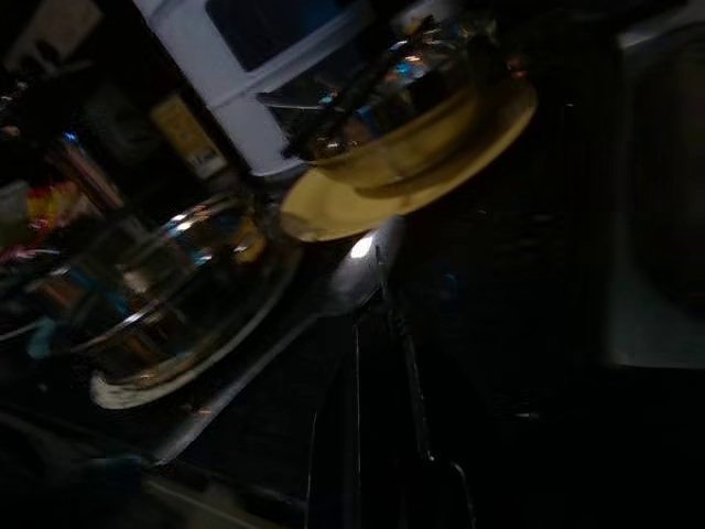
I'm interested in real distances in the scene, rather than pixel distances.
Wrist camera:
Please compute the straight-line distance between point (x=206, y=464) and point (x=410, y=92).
232 mm

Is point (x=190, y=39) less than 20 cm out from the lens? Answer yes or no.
no

